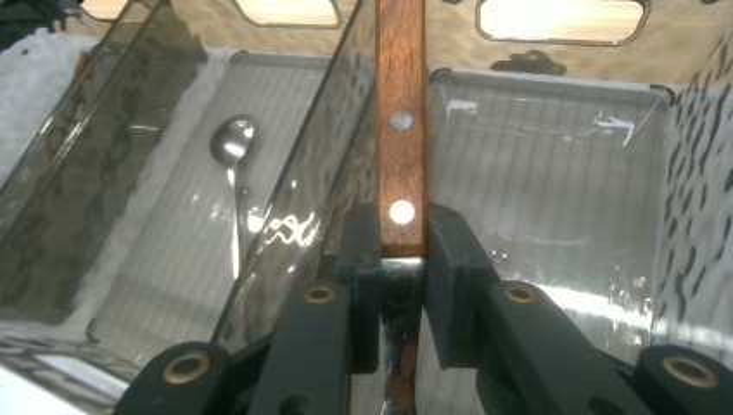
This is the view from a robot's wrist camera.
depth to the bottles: Bottles not found.
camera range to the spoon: 0.293 m.
